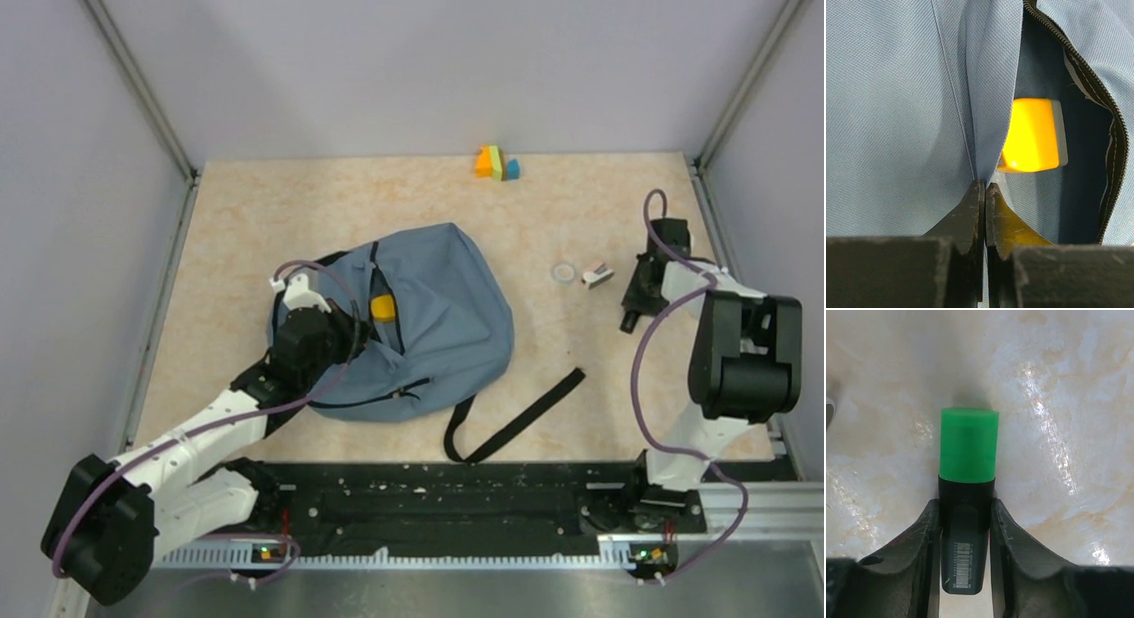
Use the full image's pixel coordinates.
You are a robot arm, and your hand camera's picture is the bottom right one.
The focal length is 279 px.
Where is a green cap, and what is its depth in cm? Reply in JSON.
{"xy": [968, 471], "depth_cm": 12.6}
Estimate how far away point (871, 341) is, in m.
0.125
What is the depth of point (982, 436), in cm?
12.3
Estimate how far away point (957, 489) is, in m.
0.129
